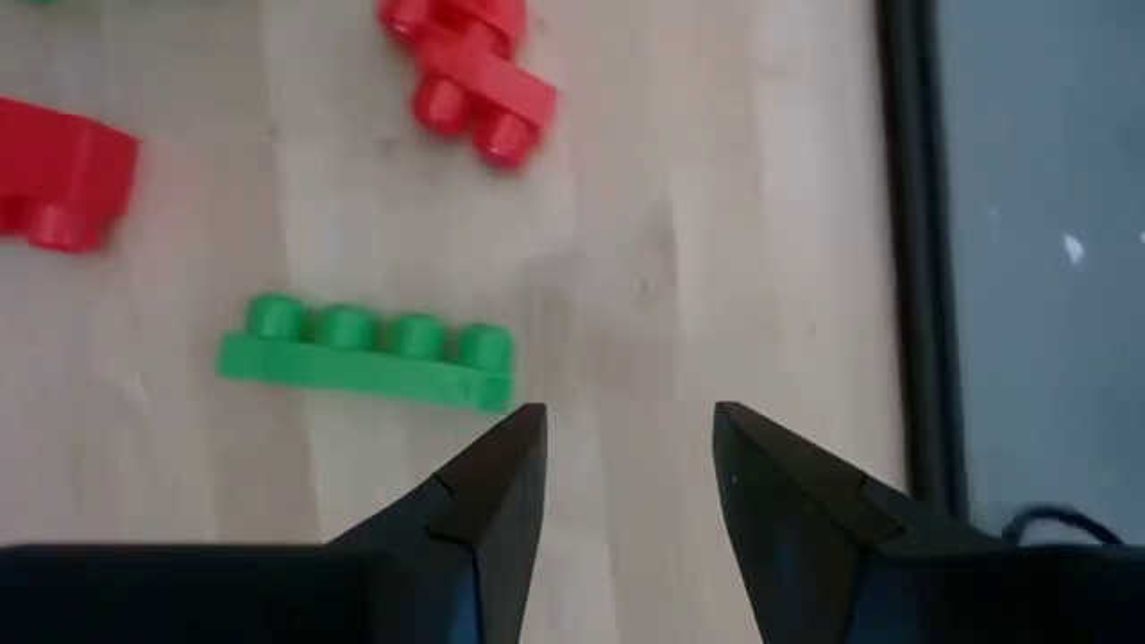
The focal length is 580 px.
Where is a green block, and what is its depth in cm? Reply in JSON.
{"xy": [328, 349], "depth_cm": 24.9}
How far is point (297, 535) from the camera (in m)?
0.280
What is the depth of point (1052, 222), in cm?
29.5
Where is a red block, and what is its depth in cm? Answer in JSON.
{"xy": [65, 154], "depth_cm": 24.0}
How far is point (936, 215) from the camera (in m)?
0.288
